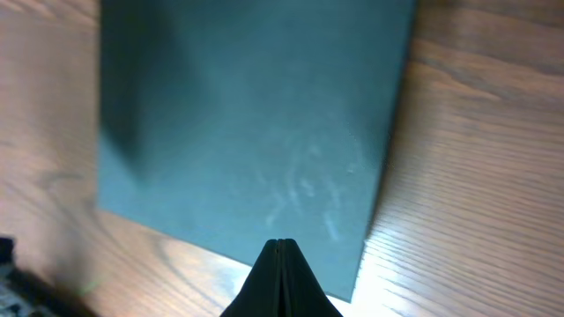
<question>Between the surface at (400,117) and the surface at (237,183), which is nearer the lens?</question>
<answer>The surface at (237,183).</answer>
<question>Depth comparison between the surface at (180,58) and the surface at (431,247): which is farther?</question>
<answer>The surface at (431,247).</answer>
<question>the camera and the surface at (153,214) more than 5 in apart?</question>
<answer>Yes.</answer>
